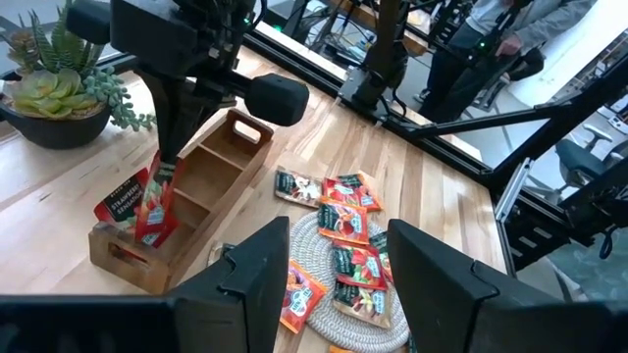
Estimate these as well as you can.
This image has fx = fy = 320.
### Moving the center of a region of interest from the potted succulent @ (54,98) over to the red tea sachet @ (157,204), is the horizontal move to the left or right?
right

### If a gradient fades the image to black at its top edge, which of the potted succulent @ (54,98) or the red tea sachet @ (157,204) would be dimmed more?
the potted succulent

### If you cut the photo in half but wanted to keep the potted succulent @ (54,98), which half would you keep, right or left?
left

### If the red tea sachet @ (157,204) slid a bit leftward in the camera's view, would the room between it and the gripper become smaller or larger?
larger

